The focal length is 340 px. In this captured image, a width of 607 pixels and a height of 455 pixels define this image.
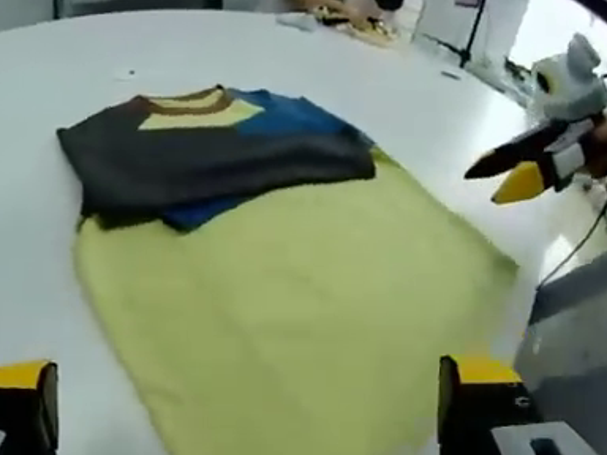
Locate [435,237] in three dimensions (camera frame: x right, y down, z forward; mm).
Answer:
(137, 11, 327)

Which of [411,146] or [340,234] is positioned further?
[411,146]

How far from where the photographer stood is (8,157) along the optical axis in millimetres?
230

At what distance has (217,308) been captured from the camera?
20.1 cm

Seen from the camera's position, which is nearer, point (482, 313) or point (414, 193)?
point (482, 313)

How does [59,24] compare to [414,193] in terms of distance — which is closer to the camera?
[414,193]

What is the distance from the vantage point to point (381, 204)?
1.113ft

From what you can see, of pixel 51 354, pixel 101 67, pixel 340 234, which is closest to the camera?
pixel 51 354

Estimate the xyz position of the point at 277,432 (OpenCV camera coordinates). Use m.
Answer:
(-0.010, 0.111, 0.157)

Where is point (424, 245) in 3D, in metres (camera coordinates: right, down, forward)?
(0.118, 0.018, 0.312)

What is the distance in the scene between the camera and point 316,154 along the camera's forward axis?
0.354 m

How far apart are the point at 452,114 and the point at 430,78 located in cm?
38.3

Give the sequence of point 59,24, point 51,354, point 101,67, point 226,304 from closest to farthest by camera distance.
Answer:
1. point 51,354
2. point 226,304
3. point 101,67
4. point 59,24

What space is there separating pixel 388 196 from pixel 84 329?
30.7 centimetres

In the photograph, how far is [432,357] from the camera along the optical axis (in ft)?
0.726

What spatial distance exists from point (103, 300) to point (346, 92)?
54.6 centimetres

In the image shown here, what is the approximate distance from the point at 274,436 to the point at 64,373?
12.1cm

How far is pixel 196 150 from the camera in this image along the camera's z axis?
303 millimetres

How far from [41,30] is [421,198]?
947 millimetres

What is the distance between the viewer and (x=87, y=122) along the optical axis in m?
0.299

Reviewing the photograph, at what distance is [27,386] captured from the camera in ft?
0.197

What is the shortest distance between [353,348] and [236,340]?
0.077 m

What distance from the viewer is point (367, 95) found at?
60.8 centimetres
